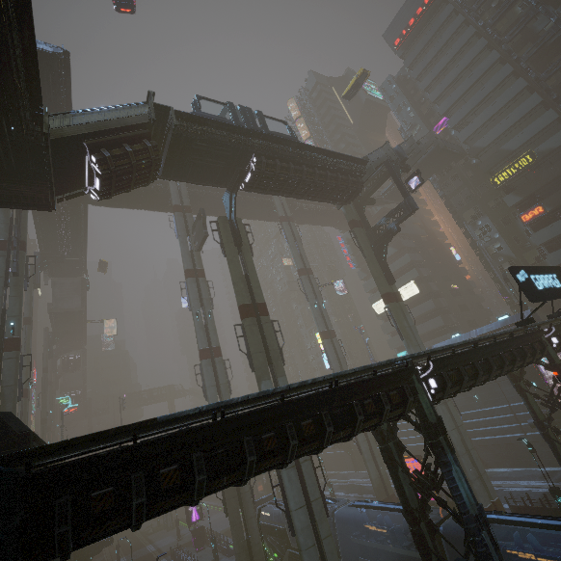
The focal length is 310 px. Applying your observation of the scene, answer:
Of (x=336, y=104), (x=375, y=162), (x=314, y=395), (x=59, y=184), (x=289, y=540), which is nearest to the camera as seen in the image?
(x=314, y=395)

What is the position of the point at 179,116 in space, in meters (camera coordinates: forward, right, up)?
(19.44, -6.47, 10.56)

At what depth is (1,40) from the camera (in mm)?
10932

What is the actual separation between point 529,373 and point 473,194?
26678 millimetres

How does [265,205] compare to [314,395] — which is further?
[265,205]

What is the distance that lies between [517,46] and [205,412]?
195ft

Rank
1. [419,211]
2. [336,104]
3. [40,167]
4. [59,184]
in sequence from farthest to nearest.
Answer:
[336,104] → [419,211] → [59,184] → [40,167]

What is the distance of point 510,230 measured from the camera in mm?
43569

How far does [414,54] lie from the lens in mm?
51262

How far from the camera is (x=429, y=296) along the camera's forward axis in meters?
54.0

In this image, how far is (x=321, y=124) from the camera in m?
70.4

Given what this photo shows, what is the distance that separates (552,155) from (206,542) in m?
62.4

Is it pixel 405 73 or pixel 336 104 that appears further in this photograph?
pixel 336 104

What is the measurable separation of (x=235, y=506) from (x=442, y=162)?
50669 mm

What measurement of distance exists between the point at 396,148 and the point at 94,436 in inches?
1399

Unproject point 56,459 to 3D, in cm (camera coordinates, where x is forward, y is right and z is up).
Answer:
(606, -446, -355)

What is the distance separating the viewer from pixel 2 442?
985 centimetres

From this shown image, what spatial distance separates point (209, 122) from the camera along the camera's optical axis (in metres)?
20.5

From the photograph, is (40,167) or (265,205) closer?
(40,167)

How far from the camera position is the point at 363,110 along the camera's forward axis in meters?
69.2

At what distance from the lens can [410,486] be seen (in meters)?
13.4

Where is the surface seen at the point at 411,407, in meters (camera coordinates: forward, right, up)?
(11.98, 4.96, -4.81)

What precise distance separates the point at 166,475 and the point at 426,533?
11.8 m
